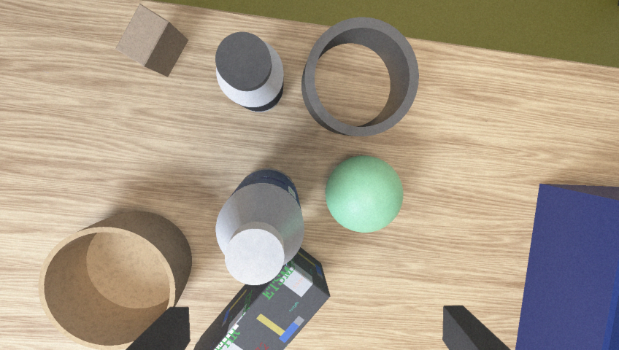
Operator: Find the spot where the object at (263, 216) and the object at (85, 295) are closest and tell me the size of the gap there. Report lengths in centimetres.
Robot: 5.6
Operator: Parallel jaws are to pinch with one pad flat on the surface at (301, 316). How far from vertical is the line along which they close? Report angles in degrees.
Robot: 0
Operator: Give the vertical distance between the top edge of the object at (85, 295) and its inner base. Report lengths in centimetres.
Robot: 5.2
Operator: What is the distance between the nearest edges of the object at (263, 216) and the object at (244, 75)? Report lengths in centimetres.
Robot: 5.1
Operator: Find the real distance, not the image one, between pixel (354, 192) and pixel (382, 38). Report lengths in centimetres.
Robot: 12.7
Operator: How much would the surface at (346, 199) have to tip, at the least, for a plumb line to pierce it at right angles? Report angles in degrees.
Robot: 37
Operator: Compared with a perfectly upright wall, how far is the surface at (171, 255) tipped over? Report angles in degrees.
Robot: 0
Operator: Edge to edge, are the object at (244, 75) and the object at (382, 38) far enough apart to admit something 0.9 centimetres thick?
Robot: Yes.
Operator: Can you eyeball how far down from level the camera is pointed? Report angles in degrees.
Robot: 81
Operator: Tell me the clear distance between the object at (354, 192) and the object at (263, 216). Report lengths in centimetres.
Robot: 2.3
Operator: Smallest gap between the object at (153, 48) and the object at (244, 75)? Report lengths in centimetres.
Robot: 5.1
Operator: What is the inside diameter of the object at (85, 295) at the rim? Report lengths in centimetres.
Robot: 9.3
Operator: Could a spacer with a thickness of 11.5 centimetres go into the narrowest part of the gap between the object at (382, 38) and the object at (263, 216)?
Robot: No.
